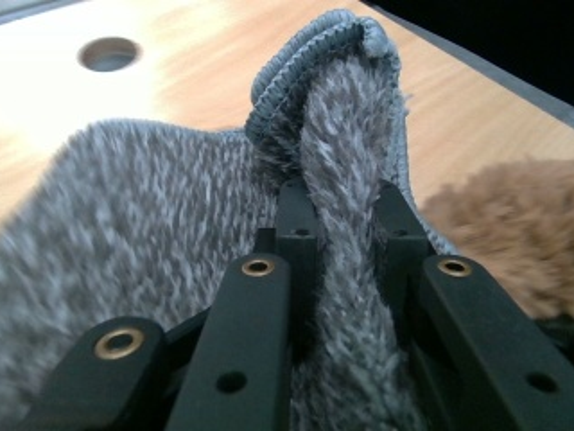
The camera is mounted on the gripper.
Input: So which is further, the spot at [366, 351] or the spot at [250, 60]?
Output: the spot at [250, 60]
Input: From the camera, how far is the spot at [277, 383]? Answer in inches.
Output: 2.0 inches
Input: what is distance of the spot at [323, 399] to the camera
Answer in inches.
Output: 3.2 inches
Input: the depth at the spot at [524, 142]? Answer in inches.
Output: 12.1 inches
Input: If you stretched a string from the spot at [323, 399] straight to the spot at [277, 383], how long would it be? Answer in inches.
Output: 1.4 inches
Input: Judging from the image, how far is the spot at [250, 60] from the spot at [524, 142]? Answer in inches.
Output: 9.6 inches
